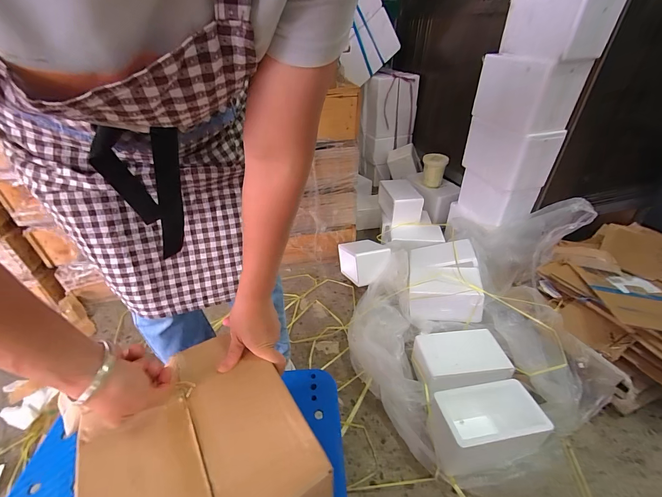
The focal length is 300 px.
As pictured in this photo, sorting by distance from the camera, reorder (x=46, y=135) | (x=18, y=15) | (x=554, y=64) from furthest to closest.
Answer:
(x=554, y=64), (x=46, y=135), (x=18, y=15)

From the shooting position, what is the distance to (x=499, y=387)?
776 mm

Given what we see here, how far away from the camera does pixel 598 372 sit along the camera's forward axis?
722mm

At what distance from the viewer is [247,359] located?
0.455 metres

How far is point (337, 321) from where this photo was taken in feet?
3.511

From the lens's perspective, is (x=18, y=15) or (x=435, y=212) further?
(x=435, y=212)

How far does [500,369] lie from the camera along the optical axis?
0.803 metres

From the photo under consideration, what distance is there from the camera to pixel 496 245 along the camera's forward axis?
109.4 cm

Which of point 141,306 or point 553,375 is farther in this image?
point 553,375

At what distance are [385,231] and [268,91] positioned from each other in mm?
1155

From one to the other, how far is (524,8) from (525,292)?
860 mm

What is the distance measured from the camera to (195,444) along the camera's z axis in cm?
36.7

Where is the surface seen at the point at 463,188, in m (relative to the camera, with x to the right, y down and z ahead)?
(0.555, -0.250, 1.264)

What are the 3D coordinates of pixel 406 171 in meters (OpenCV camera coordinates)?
(0.432, -0.438, 1.719)

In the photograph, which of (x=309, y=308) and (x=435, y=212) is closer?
(x=309, y=308)

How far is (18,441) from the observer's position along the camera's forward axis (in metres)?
0.763

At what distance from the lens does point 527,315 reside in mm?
886

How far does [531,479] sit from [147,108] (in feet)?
3.167

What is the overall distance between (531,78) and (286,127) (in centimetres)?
97.2

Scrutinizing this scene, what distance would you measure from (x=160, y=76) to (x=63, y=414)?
2.345 feet

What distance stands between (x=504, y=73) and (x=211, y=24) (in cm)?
109.6

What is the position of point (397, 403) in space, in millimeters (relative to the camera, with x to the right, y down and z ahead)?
(172, 399, 779)

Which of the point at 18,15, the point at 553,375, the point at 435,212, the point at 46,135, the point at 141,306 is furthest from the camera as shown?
the point at 435,212
